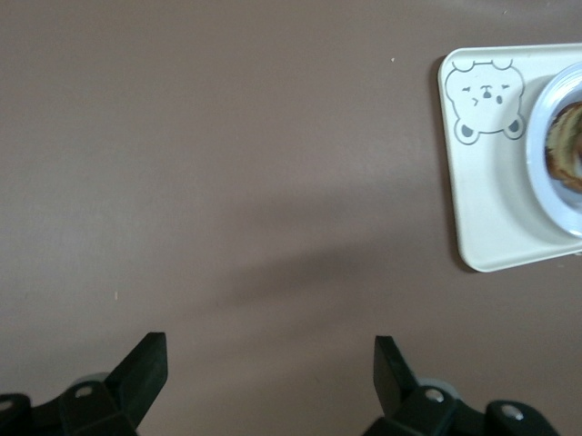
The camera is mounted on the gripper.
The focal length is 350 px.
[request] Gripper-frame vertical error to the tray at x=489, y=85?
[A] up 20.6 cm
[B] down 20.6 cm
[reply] A
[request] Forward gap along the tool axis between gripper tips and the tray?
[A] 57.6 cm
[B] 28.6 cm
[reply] B
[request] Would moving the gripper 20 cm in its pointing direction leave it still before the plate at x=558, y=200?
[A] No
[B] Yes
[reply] B
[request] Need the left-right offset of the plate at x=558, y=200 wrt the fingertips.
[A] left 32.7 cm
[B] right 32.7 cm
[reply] B
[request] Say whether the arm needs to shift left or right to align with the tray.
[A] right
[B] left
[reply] A
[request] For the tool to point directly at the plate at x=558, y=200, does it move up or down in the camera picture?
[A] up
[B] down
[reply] A
